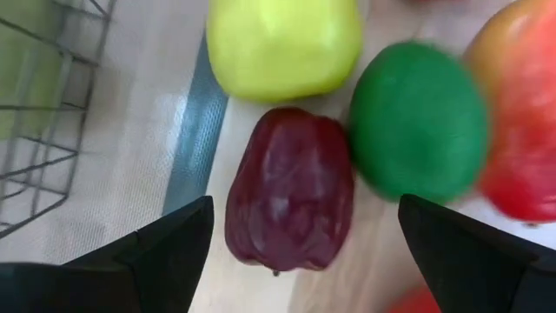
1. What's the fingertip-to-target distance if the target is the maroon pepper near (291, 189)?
1.8 cm
